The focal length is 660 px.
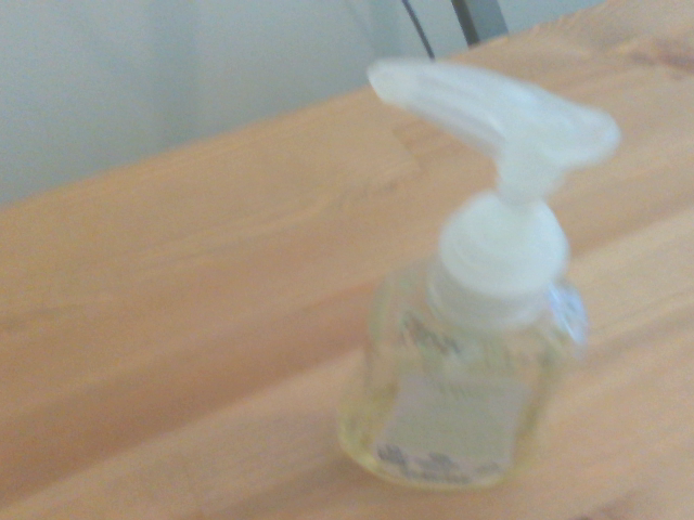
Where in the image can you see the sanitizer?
(466,369)

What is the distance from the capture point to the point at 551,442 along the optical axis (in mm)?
255

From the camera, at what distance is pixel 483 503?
0.244m

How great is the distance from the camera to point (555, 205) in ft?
1.070
